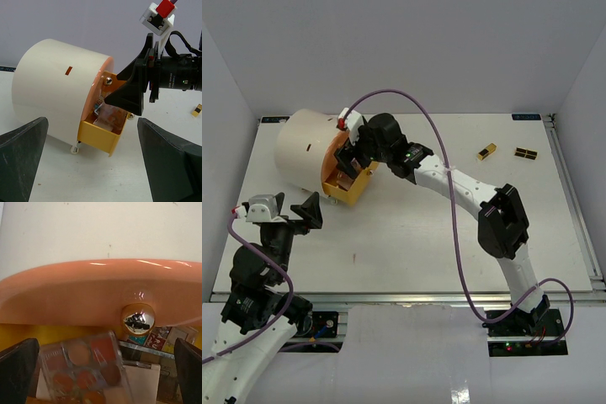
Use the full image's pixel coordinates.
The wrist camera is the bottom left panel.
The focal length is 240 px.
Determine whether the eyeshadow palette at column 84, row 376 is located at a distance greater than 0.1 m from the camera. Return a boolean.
true
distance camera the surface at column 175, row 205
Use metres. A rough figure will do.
0.13 m.
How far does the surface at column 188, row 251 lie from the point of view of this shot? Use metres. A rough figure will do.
Maybe 0.12 m.
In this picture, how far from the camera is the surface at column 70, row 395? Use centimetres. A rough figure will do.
It's roughly 19 cm from the lens.
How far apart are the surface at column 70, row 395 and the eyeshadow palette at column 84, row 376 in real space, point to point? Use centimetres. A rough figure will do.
I'd say 2 cm.
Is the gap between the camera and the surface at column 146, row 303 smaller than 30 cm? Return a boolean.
true
